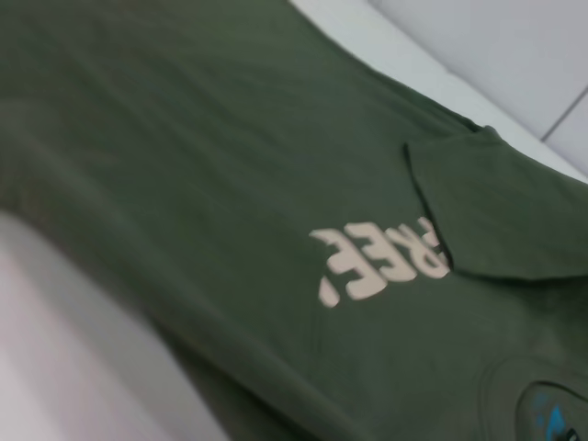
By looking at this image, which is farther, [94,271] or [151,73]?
[151,73]

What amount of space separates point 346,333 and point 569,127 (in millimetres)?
698

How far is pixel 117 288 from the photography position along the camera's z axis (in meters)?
0.25

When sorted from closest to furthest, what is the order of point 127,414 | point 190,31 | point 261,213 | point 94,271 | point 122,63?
point 127,414 < point 94,271 < point 261,213 < point 122,63 < point 190,31

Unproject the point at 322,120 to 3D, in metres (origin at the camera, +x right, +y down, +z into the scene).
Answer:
(0.031, -0.093, 0.504)

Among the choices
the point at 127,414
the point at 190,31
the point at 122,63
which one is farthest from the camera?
the point at 190,31

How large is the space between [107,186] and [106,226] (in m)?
0.04

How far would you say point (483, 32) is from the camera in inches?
35.49

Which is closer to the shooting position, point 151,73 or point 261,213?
point 261,213

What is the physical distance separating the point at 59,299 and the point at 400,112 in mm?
466

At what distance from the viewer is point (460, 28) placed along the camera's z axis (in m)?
0.92

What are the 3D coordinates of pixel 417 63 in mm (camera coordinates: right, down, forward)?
(198, -246, 863)

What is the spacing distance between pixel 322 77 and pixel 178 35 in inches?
6.63

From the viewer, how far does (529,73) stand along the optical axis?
86.6 centimetres

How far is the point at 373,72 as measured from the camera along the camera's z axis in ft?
2.18

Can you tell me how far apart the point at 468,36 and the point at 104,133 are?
75.4cm

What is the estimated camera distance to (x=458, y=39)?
0.93m

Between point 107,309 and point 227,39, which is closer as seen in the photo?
point 107,309

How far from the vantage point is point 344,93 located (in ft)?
1.95

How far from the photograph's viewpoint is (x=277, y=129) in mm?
444

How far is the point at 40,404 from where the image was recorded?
0.20 meters

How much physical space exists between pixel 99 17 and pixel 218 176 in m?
0.20

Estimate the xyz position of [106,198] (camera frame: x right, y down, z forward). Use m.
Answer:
(-0.092, -0.013, 0.283)
